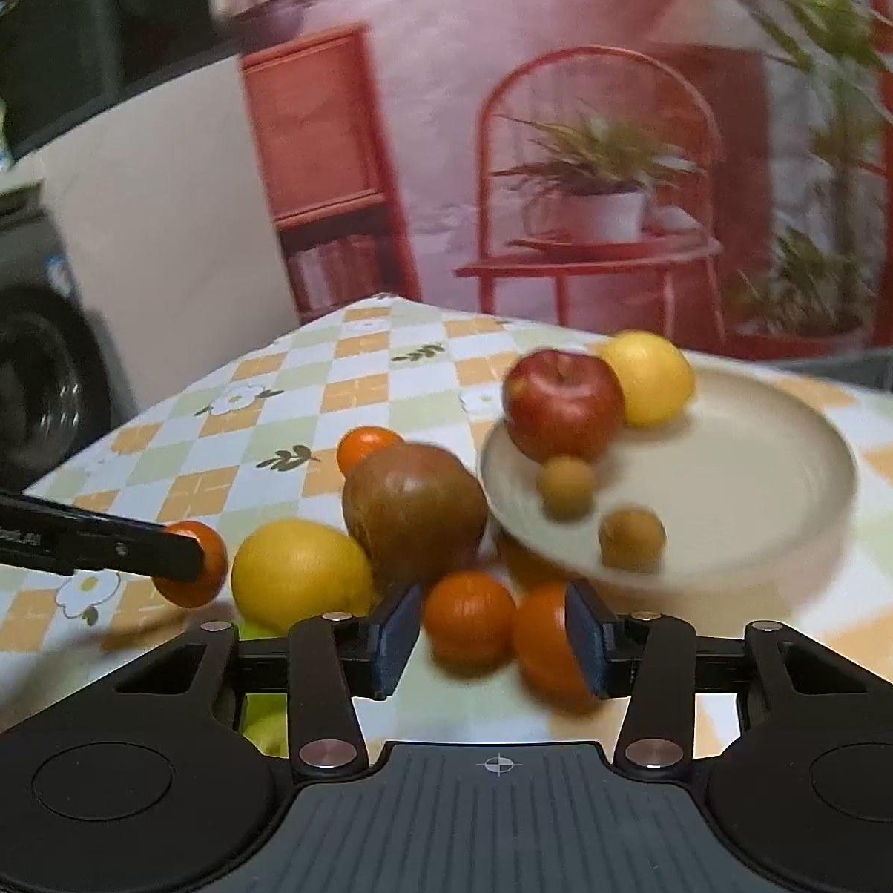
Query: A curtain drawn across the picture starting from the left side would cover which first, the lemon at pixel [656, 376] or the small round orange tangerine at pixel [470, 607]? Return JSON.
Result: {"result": "the small round orange tangerine"}
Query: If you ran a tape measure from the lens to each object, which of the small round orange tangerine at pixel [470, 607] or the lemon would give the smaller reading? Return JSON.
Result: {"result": "the small round orange tangerine"}
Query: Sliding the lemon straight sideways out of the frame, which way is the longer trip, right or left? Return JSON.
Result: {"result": "left"}
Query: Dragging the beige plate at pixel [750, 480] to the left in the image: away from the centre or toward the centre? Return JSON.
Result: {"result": "toward the centre"}
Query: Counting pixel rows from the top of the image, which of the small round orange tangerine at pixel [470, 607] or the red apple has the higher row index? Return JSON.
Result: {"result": "the small round orange tangerine"}
